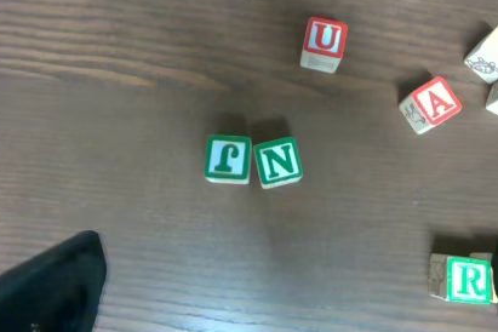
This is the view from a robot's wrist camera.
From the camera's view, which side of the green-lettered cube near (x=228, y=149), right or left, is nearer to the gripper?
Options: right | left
right
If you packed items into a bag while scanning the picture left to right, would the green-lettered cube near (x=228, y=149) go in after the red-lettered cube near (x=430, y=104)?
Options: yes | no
no
